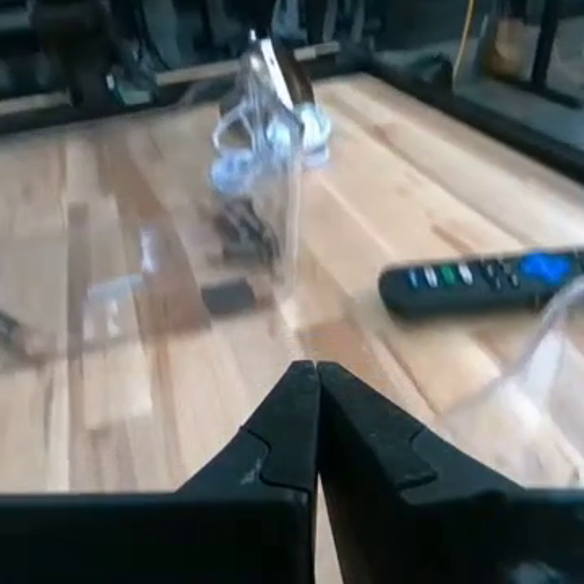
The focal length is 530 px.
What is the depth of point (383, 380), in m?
0.28
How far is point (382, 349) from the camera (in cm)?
30.0
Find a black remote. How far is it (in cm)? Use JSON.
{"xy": [490, 283], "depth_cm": 30.6}
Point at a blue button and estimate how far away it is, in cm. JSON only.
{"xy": [544, 266], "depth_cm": 31.4}
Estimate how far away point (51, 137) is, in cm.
64.5
